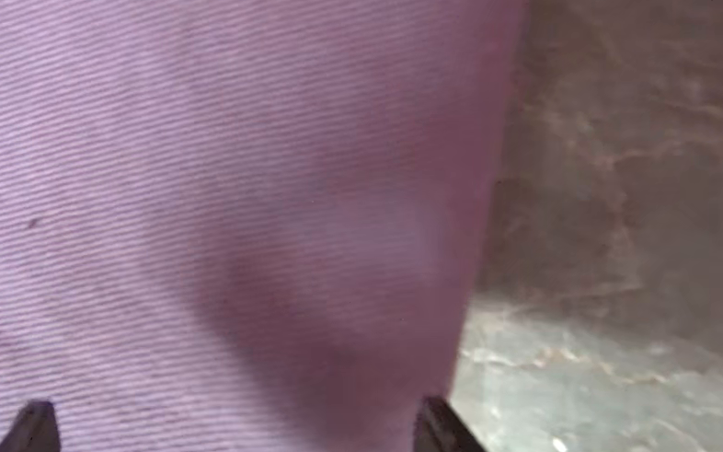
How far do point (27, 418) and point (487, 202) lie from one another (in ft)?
0.313

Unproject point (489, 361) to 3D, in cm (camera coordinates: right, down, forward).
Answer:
(2.6, 2.5, 15.0)

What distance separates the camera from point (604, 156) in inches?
5.37

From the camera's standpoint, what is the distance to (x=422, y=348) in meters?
0.146

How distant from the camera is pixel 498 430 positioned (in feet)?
0.508

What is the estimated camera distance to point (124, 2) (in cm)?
10.5

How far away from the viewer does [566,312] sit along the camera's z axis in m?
0.146

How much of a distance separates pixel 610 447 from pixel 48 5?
143 mm

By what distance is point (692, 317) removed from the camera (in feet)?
0.475

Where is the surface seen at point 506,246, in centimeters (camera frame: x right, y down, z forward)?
(2.9, 0.3, 14.3)

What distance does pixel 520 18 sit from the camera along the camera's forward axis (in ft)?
0.423

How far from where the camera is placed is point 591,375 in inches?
5.88

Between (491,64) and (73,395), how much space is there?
0.364 ft

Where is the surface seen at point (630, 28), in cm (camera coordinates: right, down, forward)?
(5.1, -3.7, 12.9)

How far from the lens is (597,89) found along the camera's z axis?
0.435 ft

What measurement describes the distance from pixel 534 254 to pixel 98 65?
96 millimetres
